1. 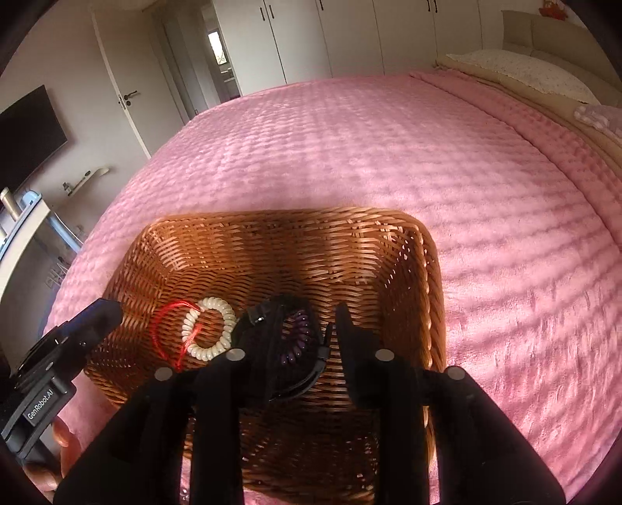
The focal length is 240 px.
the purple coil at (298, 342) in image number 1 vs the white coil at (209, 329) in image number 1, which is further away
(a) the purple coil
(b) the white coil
b

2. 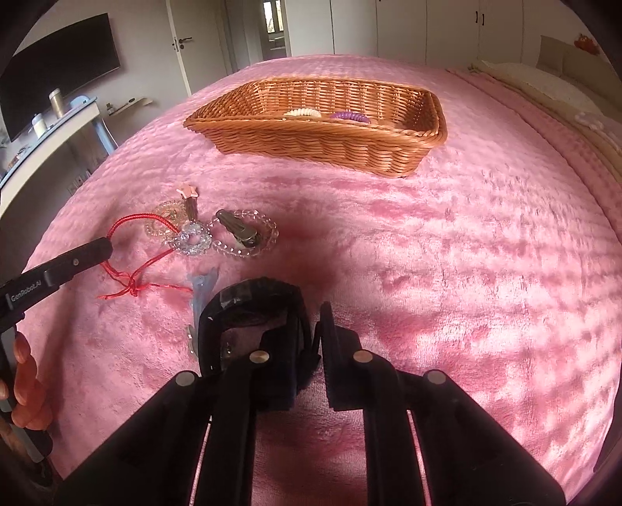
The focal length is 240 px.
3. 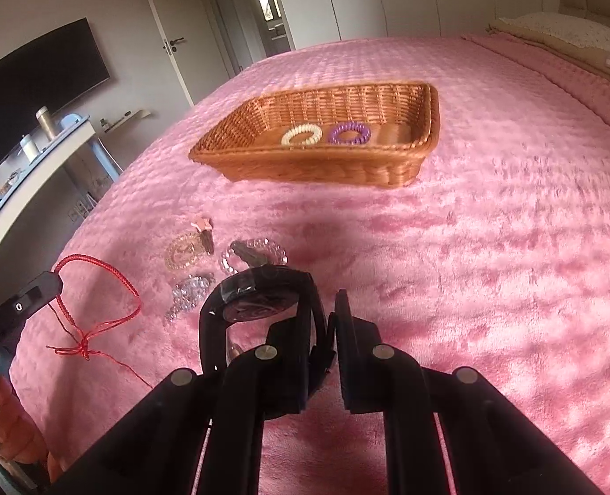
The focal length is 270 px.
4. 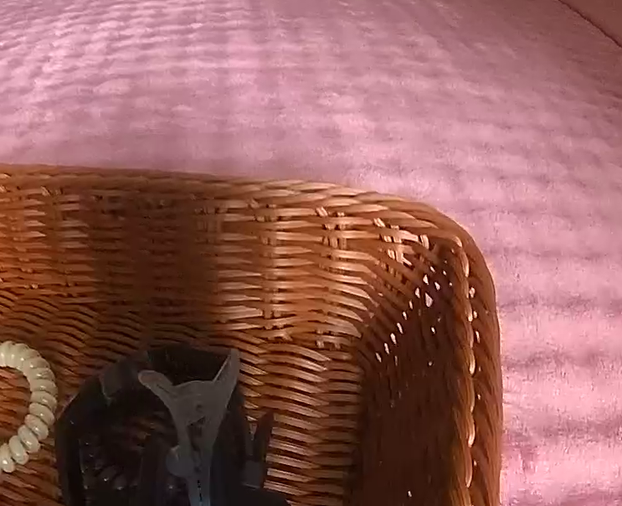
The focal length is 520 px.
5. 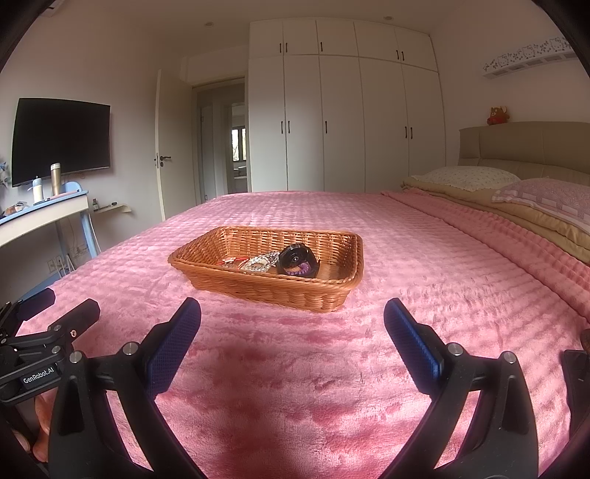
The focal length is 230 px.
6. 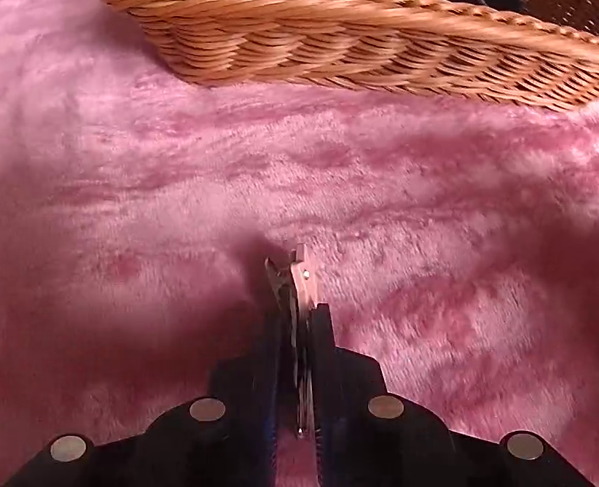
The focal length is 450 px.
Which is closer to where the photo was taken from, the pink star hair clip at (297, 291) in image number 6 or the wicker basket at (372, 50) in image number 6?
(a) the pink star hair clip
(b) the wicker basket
a

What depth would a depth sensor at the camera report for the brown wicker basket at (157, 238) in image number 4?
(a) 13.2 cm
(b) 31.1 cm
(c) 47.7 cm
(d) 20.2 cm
d

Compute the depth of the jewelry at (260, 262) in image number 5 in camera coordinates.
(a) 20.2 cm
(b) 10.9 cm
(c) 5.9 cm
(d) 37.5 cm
d

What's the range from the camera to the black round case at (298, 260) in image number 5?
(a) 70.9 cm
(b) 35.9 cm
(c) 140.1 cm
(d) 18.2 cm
b

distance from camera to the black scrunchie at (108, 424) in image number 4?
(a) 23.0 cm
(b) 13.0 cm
b

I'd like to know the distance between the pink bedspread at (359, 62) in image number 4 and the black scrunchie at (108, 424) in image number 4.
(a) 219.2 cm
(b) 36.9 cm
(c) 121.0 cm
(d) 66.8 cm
b

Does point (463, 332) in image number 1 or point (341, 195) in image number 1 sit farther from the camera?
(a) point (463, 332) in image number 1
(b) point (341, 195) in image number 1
b

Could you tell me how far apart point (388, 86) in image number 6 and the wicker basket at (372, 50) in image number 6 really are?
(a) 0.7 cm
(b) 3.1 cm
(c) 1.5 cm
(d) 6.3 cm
b

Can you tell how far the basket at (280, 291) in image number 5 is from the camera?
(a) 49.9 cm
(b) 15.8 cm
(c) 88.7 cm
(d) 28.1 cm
d

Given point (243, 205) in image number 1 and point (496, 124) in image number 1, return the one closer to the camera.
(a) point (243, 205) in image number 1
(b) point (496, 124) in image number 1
a

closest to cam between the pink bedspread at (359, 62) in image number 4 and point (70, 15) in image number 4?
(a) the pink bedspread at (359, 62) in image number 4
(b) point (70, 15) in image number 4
a

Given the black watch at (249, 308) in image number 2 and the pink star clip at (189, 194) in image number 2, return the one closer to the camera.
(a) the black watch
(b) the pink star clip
a

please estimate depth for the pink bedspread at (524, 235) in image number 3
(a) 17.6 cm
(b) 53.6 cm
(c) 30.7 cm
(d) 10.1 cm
a

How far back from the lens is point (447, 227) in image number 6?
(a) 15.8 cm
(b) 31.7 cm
a

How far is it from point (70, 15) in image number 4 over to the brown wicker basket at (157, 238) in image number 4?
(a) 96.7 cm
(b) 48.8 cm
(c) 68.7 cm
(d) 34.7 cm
b

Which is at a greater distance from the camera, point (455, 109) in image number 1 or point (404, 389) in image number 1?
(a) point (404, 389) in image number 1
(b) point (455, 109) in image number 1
b

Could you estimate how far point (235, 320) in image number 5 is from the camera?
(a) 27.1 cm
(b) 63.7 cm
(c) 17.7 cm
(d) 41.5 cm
a

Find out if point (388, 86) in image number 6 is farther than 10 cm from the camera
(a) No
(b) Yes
b

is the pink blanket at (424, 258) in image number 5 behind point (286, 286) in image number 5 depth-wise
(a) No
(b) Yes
b

